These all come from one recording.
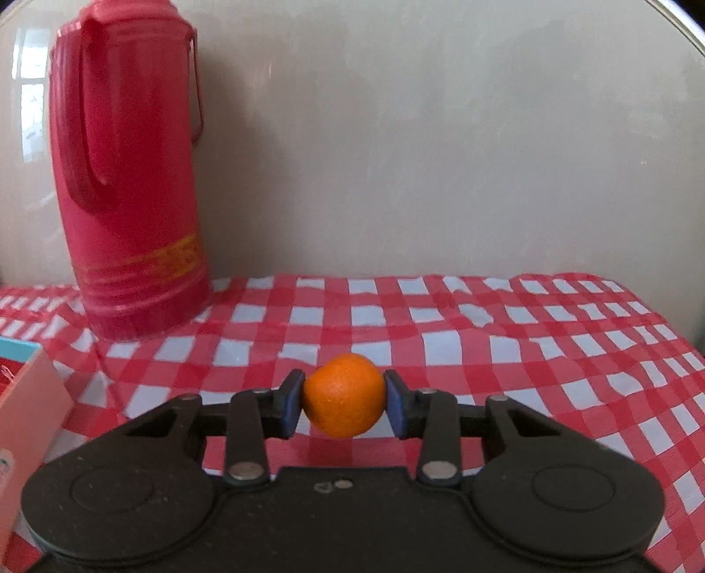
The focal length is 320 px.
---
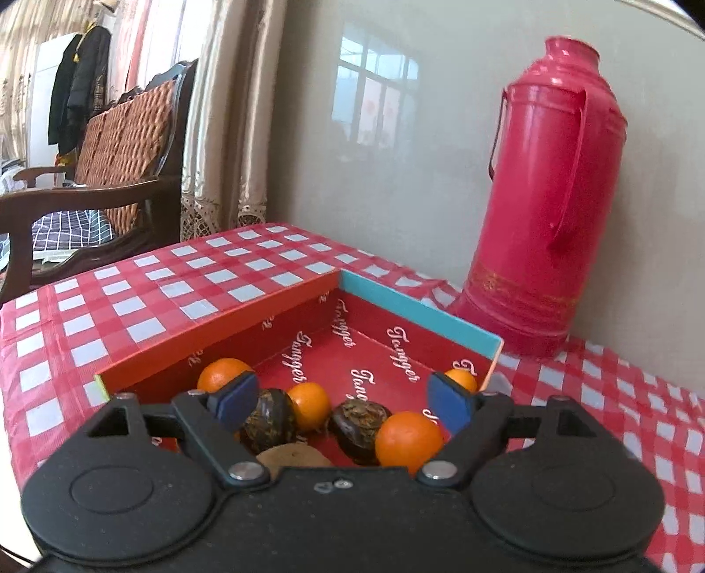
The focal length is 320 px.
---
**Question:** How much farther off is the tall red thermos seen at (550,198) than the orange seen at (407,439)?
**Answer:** 8.4 centimeters

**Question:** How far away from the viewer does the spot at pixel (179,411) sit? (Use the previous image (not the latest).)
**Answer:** 7.8 centimeters

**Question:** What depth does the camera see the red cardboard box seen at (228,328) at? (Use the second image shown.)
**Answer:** 22.6 centimeters

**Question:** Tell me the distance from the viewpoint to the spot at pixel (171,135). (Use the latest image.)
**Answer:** 66.0 centimeters

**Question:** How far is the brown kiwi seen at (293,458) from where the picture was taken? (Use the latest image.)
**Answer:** 14.5 centimeters

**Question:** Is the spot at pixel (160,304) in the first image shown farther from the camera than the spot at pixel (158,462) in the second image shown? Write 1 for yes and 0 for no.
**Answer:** 1

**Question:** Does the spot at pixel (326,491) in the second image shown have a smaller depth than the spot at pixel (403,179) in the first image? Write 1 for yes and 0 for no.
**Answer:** 1

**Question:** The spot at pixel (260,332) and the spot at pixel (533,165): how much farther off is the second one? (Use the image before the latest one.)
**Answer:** 5.5 centimeters

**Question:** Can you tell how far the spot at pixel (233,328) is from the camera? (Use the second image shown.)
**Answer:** 22.9 centimeters

